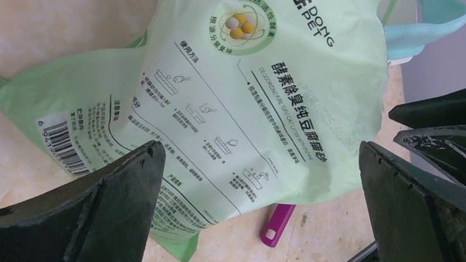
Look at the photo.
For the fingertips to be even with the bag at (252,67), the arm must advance 4.1 in.
